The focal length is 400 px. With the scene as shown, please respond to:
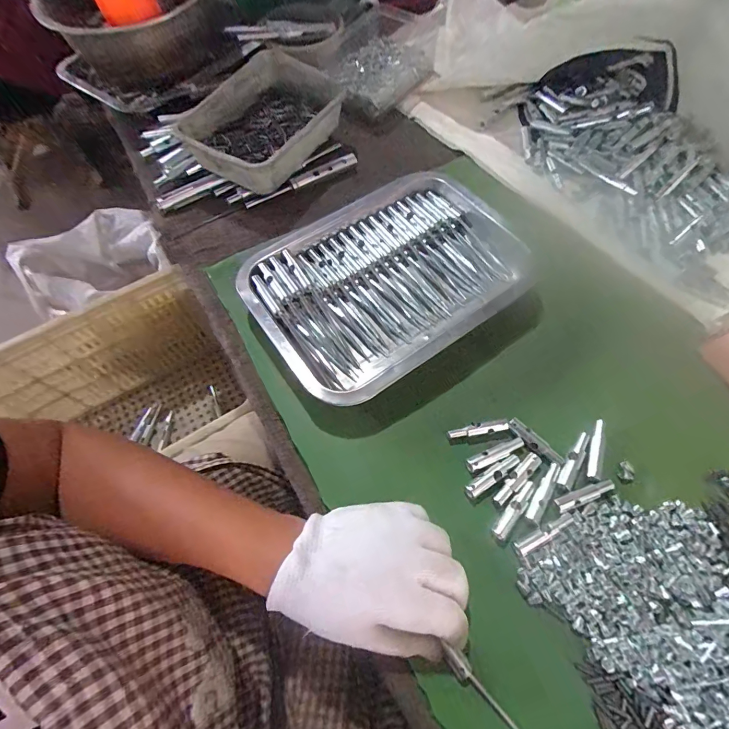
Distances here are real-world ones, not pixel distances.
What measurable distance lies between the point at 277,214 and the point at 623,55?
464 mm

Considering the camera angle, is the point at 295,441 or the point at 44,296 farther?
the point at 44,296

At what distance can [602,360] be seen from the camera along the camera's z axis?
0.411 m

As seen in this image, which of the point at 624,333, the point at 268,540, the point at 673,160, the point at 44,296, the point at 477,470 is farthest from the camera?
the point at 44,296

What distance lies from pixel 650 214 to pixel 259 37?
553 millimetres

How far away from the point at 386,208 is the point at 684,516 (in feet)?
1.248

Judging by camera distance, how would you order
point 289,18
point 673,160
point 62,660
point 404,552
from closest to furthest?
point 62,660 → point 404,552 → point 673,160 → point 289,18

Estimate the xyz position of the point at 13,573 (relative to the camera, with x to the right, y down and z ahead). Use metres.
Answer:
(-0.173, 0.103, 0.195)

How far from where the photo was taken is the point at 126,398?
98.3cm

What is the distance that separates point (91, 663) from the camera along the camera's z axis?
0.615ft

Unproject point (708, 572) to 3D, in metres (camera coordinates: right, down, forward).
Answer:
(0.249, 0.150, 0.286)

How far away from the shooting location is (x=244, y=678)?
0.330 meters

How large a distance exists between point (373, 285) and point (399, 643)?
0.970 ft

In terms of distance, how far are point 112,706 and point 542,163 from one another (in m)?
0.597

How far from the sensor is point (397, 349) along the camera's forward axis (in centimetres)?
36.8

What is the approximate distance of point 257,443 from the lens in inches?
17.44

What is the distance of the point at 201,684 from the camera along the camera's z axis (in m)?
0.251

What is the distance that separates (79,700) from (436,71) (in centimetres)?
72.1

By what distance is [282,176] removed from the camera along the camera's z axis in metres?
0.439

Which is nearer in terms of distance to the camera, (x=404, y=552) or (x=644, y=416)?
(x=404, y=552)

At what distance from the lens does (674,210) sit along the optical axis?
0.435 m

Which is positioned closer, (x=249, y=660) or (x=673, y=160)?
(x=249, y=660)

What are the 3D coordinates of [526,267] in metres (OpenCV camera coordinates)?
(0.163, -0.098, 0.400)
